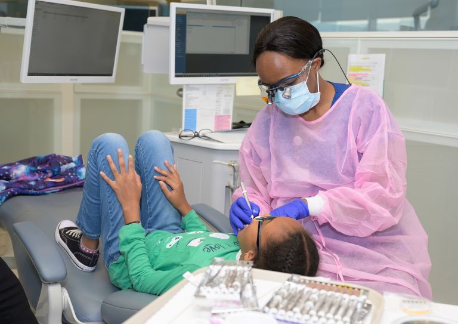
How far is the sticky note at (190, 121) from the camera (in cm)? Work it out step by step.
Opposite edges: (190, 108), (190, 130)
True size ≈ 10.0 cm
Size in the image = 130 − 108 = 22 px
Focal length ≈ 500 px
Distance = focal length × true size ÷ size in the image = 500 × 10.0 ÷ 22 = 227.3 cm
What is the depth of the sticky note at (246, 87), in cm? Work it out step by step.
Opposite edges: (235, 90), (260, 90)
True size ≈ 11.8 cm
Size in the image = 260 − 235 = 25 px
Distance = focal length × true size ÷ size in the image = 500 × 11.8 ÷ 25 = 236.0 cm
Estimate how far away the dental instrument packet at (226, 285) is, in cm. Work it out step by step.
Opposite edges: (195, 291), (256, 291)
True size ≈ 9.0 cm
Size in the image = 256 − 195 = 61 px
Distance = focal length × true size ÷ size in the image = 500 × 9.0 ÷ 61 = 73.8 cm
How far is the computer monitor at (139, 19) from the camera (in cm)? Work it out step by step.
Opposite edges: (118, 6), (156, 7)
True size ≈ 26.7 cm
Size in the image = √((156 − 118)² + (7 − 6)²) = 38 px
Distance = focal length × true size ÷ size in the image = 500 × 26.7 ÷ 38 = 351.3 cm
